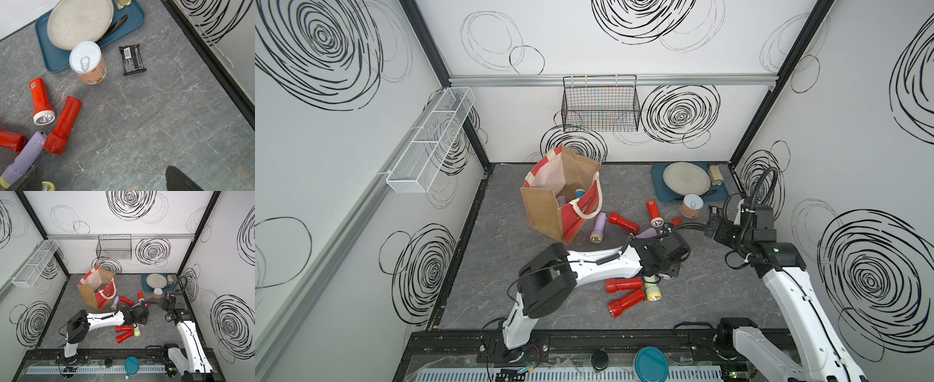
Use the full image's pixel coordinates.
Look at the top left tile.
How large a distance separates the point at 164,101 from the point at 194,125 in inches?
2.82

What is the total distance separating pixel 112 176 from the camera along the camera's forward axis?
261 millimetres

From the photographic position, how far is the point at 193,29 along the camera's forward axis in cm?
40.1

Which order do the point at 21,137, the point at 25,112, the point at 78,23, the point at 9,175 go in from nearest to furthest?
the point at 9,175, the point at 21,137, the point at 25,112, the point at 78,23

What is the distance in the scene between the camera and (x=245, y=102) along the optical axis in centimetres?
32.0

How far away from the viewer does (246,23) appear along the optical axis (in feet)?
0.940

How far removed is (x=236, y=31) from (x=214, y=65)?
7.3 cm

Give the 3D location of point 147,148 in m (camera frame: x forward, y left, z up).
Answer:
(0.274, -0.039, -0.104)

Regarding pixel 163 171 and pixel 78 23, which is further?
pixel 78 23

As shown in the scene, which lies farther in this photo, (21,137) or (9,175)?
(21,137)

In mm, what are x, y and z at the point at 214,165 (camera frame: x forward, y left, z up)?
(263, -154, -120)

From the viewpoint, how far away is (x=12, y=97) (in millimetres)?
327

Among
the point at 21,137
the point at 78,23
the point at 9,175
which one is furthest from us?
the point at 78,23

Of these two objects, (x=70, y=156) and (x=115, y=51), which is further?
(x=115, y=51)

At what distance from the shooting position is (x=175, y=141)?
0.909ft

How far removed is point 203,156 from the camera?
0.267 metres

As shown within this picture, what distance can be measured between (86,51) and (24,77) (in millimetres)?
232

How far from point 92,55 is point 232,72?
0.328 metres

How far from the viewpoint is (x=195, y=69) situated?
1.043 ft

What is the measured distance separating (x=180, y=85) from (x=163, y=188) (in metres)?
0.198

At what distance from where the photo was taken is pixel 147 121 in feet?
0.953

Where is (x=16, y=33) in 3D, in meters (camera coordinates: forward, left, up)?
(0.395, 0.390, 0.205)

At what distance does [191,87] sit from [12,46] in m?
0.552
